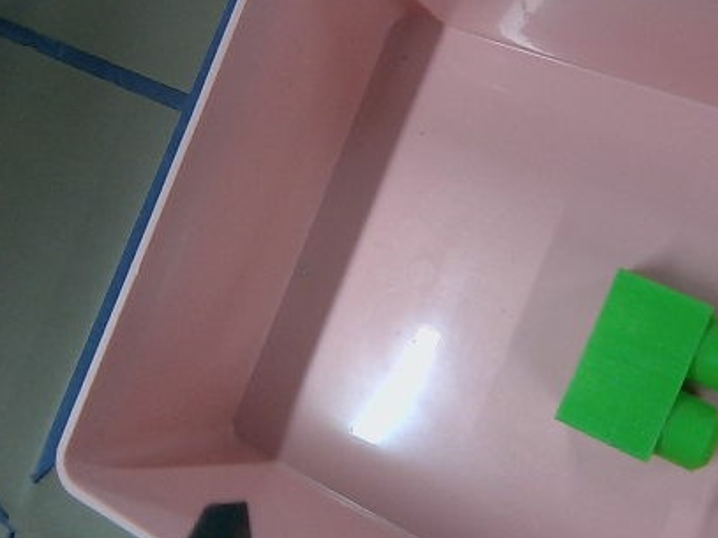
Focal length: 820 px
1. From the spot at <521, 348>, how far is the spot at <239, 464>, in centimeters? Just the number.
13.8
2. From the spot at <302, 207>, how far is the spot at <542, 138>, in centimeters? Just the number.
11.7
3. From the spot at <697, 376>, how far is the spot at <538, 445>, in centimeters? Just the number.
7.8
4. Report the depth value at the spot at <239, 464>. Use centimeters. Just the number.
38.3
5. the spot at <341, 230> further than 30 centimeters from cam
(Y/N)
Y
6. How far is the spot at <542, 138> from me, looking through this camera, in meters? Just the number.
0.358
